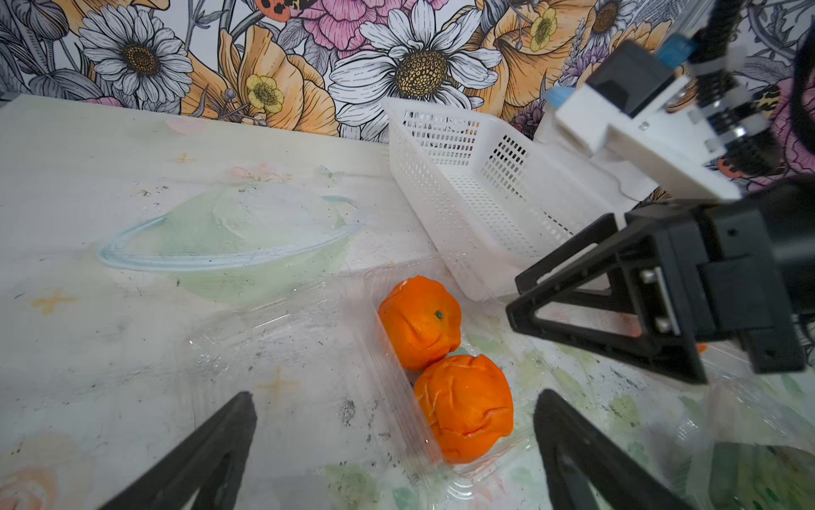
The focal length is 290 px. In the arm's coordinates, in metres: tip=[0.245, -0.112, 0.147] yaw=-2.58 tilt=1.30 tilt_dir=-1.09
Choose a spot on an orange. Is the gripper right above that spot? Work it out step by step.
Orange: pixel (462, 388)
Where the gripper would land: (343, 490)
Offset right in the picture ≈ 0.070 m
Offset up in the picture ≈ 0.047 m
Picture right, in the arm's axes = (cos(yaw), sin(yaw)) = (cos(-2.58), sin(-2.58)) = (-0.846, -0.533)
Picture up, in the arm's axes = (-sin(yaw), cos(yaw)) = (0.533, -0.846)
Move = offset right × picture right + offset up × picture up = 0.070 × (-0.846, -0.533) + 0.047 × (0.533, -0.846) = (-0.034, -0.077) m
Target = tip + move = (0.245, -0.112) + (-0.034, -0.077) = (0.211, -0.189) m
Distance to move = √((-0.034)² + (-0.077)²) = 0.084 m
Lined up (within 0.02 m)? 0.084 ≥ 0.02, so no
